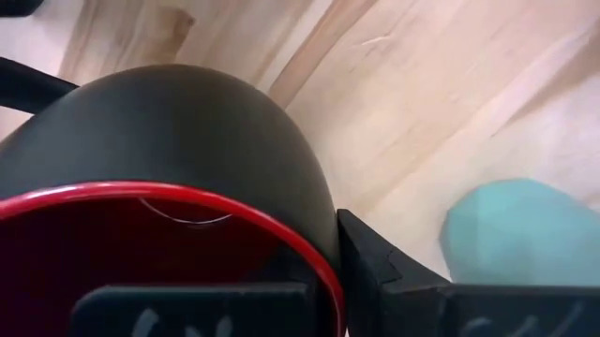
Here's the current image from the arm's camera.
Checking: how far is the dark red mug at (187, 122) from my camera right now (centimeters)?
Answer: approx. 6.9 cm
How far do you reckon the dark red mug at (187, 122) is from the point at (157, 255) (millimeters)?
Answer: approx. 88 mm
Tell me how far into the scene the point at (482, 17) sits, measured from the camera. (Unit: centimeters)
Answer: approx. 13.0 cm
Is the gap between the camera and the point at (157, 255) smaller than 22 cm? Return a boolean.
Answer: true
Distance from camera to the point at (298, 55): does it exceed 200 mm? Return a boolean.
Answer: false
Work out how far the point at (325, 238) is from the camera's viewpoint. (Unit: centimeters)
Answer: approx. 7.1 cm
